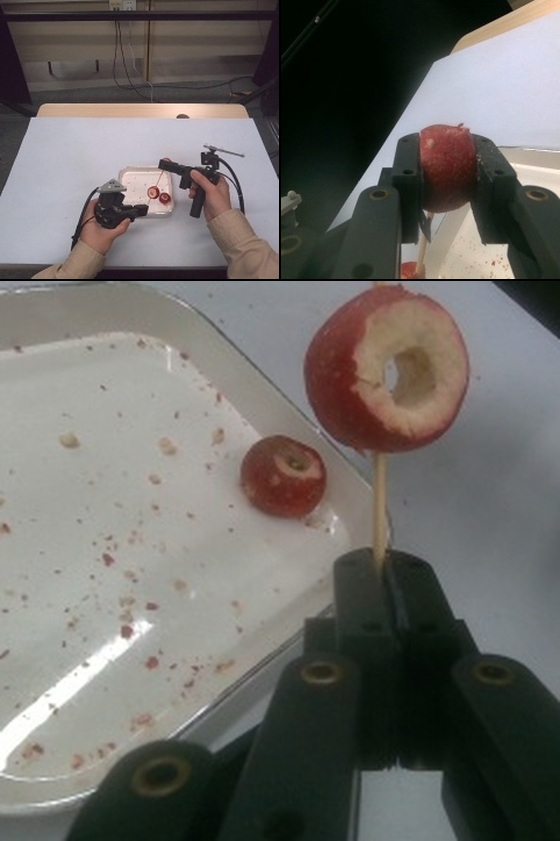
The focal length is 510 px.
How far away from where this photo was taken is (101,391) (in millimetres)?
185

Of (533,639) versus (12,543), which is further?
(533,639)

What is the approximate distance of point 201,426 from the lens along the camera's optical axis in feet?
0.632

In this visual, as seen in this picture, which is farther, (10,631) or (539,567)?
(539,567)

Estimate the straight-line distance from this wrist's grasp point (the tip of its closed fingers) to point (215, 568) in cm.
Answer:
6.5

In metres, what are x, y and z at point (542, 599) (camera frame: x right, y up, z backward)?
(0.117, -0.017, -0.214)

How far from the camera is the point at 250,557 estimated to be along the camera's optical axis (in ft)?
0.553

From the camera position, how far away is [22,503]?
0.151 metres

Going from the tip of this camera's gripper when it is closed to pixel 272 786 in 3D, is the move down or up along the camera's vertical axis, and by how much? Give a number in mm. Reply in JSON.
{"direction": "down", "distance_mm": 17}

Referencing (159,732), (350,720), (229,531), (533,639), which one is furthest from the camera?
(533,639)

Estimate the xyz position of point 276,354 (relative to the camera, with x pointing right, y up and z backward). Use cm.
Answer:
(-0.1, 9.8, -24.0)

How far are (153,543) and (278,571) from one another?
4.1cm

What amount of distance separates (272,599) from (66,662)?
2.41 inches

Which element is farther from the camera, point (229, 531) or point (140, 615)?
point (229, 531)

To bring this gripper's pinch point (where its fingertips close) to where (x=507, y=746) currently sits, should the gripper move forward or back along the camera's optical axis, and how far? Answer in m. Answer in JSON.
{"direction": "back", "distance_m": 0.056}

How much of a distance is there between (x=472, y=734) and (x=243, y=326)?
229 millimetres

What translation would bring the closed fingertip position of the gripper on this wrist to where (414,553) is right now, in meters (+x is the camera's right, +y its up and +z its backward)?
(0.033, 0.010, -0.090)

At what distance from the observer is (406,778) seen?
14.8 centimetres

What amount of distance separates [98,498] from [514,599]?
0.166 metres

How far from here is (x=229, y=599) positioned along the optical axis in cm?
15.7

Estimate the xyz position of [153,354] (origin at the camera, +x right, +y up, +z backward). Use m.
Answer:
(-0.050, 0.082, -0.206)

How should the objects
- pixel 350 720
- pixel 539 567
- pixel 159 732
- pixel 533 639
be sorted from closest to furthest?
pixel 350 720 < pixel 159 732 < pixel 533 639 < pixel 539 567

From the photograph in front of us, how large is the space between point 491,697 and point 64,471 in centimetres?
14.3

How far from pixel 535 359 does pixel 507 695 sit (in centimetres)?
37.0

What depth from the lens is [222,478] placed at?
7.20 inches

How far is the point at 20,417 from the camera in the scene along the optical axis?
16.7cm

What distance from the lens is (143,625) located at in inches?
5.66
